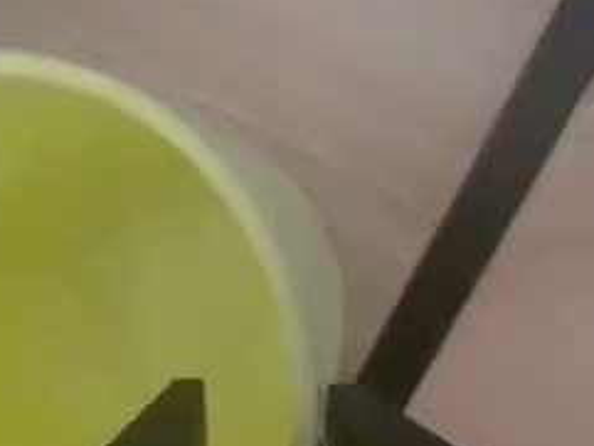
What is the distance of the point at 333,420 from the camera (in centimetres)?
9.8

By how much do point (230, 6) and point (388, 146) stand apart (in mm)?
48

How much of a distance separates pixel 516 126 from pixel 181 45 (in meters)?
0.079

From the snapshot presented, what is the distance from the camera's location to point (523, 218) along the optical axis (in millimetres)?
320

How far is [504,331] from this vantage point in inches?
12.71

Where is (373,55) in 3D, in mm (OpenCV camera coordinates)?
(16, -36, 181)

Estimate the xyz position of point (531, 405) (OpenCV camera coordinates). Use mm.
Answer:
(91, 72, 323)

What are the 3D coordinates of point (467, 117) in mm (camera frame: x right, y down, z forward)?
(36, -22, 179)

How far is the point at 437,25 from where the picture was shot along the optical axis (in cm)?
17.9

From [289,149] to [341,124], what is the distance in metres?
0.013

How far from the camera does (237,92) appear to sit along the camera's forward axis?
184mm

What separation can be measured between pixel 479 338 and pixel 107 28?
7.92 inches

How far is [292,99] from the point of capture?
0.183 m

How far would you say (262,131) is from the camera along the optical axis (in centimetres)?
18.4

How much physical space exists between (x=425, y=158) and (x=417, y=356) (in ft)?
0.159

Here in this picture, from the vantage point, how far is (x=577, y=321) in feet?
1.048

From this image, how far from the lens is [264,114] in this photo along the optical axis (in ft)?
0.604

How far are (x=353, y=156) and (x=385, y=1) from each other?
0.034 metres
